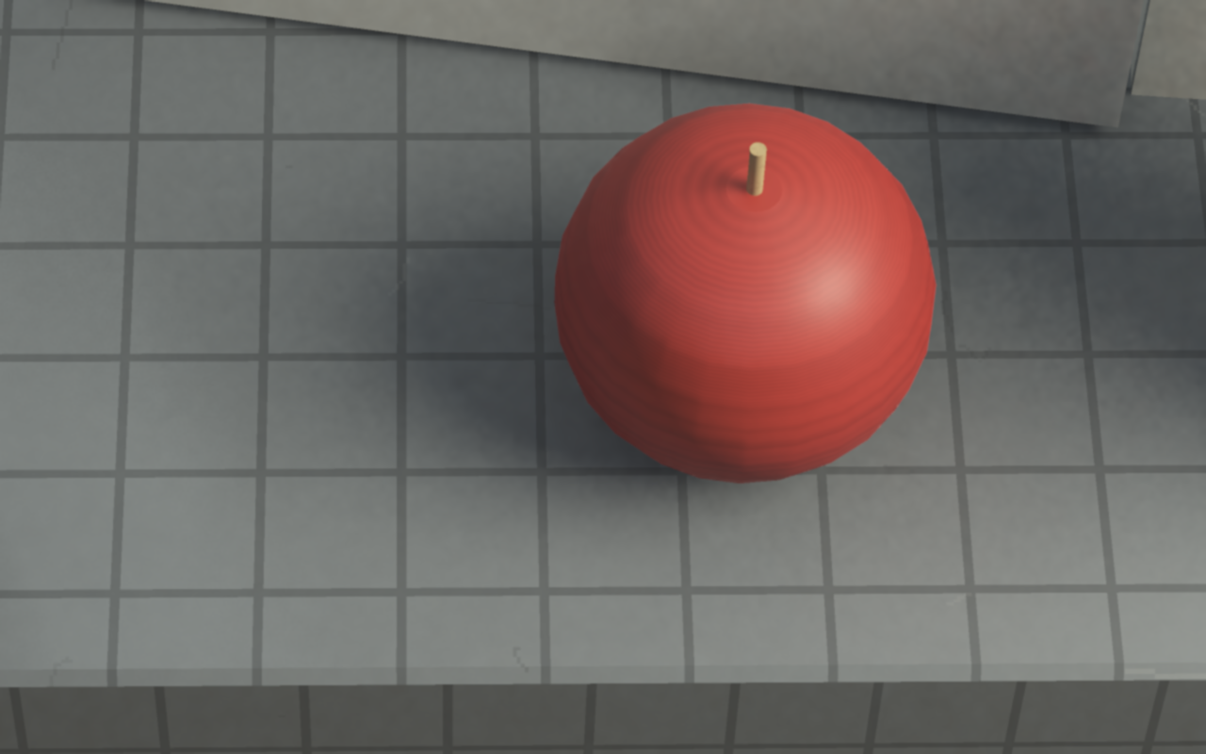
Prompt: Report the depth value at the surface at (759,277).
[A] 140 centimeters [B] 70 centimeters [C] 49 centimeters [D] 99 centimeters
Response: [B]

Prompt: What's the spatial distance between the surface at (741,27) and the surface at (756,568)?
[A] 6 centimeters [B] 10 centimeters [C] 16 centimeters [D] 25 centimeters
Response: [B]

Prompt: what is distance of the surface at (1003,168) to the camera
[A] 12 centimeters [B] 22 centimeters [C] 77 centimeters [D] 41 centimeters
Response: [C]

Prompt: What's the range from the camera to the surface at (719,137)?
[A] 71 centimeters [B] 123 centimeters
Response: [A]

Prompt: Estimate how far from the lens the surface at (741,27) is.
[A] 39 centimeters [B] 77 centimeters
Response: [B]

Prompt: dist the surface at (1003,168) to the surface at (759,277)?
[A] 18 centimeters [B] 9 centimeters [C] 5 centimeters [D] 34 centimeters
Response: [B]

